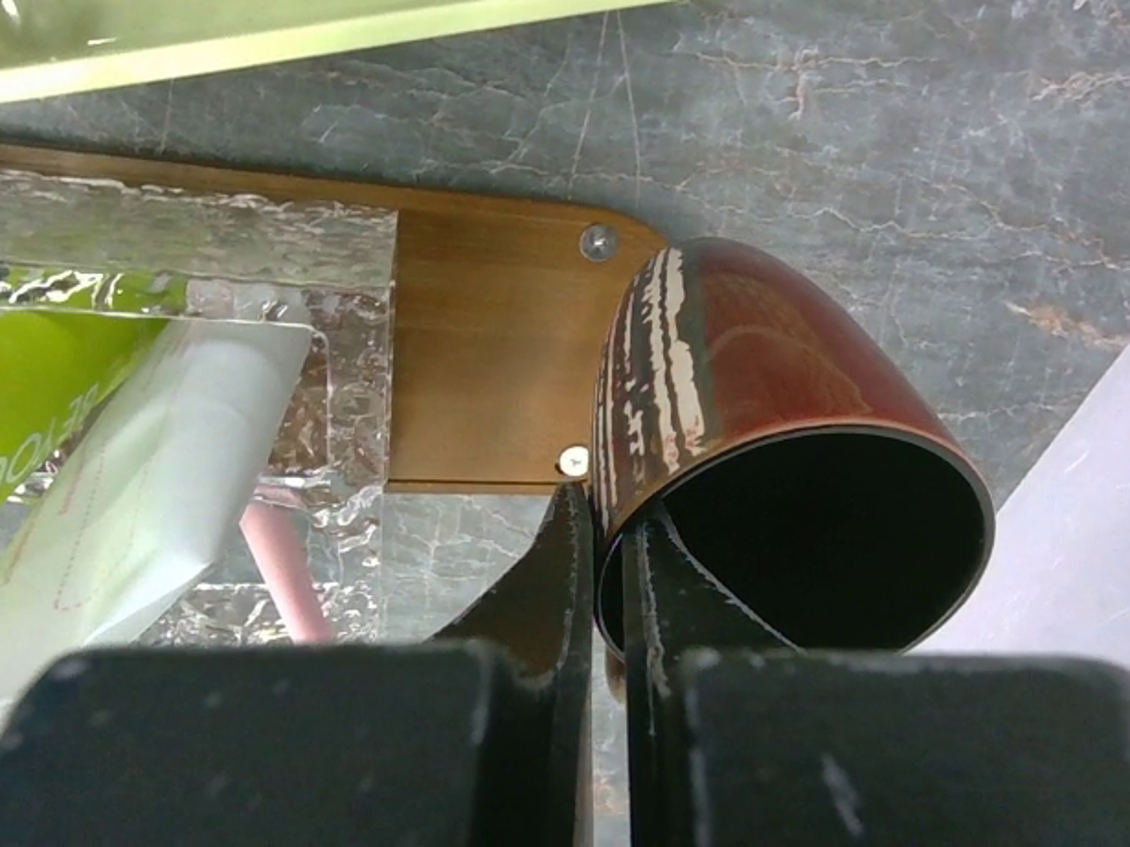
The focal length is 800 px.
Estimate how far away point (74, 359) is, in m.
0.147
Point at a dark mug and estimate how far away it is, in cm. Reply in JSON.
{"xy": [768, 429], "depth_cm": 10.9}
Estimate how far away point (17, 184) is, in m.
0.185
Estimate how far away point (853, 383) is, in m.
0.119
